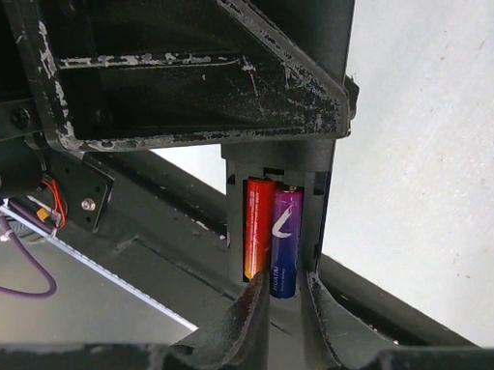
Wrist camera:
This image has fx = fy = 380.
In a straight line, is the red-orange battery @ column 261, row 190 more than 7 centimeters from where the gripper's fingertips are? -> No
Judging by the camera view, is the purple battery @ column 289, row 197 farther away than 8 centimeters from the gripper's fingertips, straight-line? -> No
